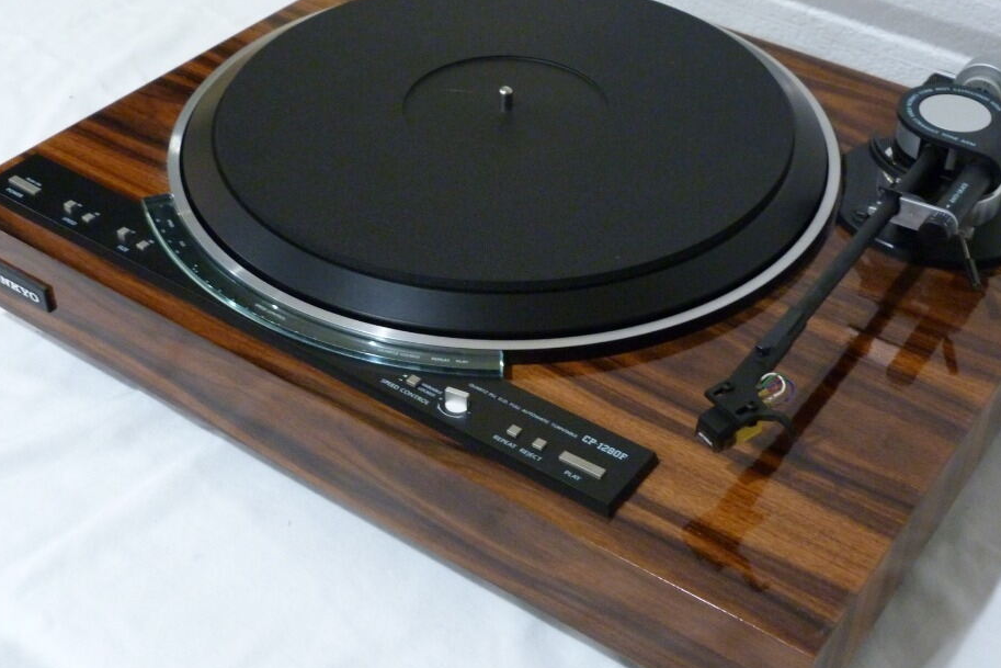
the turntable at column 570, row 295 depth ... 94 centimeters
